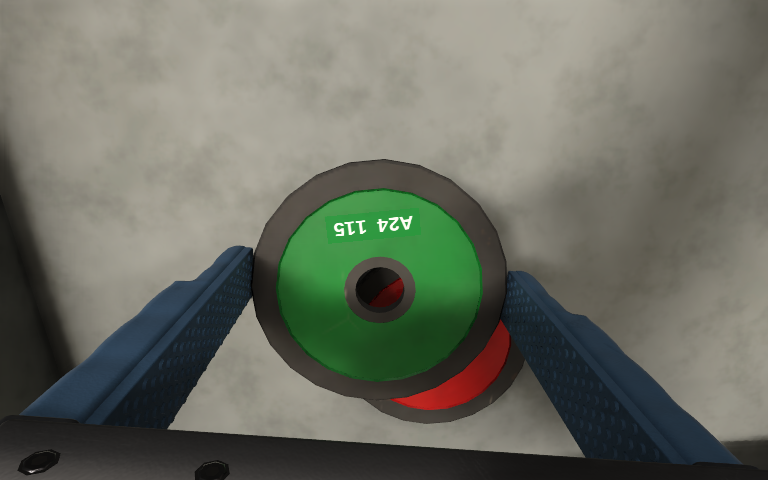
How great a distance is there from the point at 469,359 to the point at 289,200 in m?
0.110

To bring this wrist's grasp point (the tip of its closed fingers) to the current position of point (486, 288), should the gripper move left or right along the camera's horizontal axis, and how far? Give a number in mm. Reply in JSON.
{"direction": "right", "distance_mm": 48}

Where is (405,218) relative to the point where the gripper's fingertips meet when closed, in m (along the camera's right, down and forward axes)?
(0.011, -0.029, -0.015)

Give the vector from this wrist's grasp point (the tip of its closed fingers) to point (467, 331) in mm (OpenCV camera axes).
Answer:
(40, 22, 1)

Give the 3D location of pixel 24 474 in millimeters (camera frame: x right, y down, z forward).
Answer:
(-49, 32, 62)

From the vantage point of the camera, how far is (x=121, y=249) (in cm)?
25.5

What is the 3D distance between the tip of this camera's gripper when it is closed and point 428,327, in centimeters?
3.0

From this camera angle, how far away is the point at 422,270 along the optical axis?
20.0cm

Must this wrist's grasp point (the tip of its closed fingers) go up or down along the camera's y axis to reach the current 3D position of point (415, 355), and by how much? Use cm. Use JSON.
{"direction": "down", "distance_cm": 3.4}

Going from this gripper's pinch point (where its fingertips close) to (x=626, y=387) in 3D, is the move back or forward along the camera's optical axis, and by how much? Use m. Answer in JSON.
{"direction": "back", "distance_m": 0.088}

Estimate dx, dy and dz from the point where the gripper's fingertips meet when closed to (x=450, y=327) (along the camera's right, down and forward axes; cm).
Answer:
(3.2, 2.0, 0.0)

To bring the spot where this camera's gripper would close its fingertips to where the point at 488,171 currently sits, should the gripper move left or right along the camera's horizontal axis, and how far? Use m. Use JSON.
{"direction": "right", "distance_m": 0.059}

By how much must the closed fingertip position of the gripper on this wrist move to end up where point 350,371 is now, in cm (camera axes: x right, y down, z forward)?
(-1.4, 4.2, 0.5)

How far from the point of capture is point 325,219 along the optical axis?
19.2 centimetres

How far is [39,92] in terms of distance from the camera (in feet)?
0.759

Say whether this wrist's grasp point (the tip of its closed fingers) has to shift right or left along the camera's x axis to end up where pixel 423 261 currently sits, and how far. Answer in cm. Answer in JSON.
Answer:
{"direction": "right", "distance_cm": 1.9}

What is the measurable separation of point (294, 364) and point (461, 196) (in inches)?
4.27

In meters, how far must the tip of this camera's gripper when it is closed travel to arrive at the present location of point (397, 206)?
0.038

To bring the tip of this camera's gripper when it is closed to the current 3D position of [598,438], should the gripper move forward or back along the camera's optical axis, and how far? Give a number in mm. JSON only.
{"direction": "back", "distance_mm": 85}
